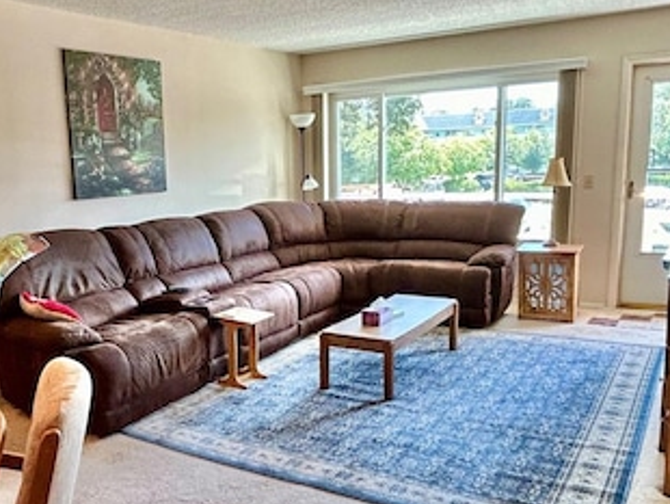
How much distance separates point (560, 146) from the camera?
610cm

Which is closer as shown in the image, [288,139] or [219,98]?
[219,98]

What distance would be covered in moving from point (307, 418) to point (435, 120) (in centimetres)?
394

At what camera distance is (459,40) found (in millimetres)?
6316

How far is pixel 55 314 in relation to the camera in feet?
11.1

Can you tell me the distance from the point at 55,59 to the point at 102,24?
53 centimetres

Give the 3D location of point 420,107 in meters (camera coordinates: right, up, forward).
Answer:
(0.74, 1.35, 6.73)

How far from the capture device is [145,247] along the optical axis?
4.58m

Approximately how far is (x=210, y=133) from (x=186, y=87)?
474 mm

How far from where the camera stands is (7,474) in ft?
9.26

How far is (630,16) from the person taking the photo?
19.0 ft

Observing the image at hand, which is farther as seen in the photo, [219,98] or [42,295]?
[219,98]

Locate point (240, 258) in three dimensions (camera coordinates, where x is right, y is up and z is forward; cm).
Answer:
(-79, -6, 551)

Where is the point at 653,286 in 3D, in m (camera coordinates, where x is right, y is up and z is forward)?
(2.53, -0.30, 6.07)

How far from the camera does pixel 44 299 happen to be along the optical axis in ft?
11.9

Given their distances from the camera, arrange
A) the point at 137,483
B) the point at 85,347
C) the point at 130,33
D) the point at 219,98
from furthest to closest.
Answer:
the point at 219,98
the point at 130,33
the point at 85,347
the point at 137,483

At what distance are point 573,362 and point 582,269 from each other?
189cm

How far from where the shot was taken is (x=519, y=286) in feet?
18.9

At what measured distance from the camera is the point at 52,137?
166 inches

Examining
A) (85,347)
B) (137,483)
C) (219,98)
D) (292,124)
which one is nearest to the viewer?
(137,483)

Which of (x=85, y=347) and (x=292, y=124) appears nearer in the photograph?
(x=85, y=347)

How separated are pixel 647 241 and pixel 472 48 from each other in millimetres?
2153

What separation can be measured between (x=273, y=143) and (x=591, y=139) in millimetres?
2775
